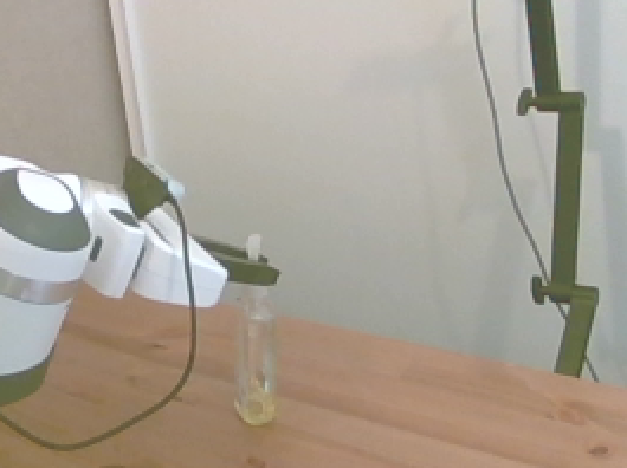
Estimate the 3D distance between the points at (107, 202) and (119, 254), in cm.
5.6
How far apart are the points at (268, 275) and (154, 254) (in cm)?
17.4
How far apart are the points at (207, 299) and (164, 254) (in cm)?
5.6
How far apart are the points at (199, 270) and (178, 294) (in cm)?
2.7
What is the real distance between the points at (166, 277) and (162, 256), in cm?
1.9
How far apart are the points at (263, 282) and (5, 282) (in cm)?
31.5
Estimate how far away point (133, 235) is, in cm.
76.6
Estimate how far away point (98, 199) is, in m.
0.719
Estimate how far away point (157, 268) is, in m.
0.774
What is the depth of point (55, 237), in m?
0.685
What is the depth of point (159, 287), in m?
0.776
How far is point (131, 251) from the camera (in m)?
0.767
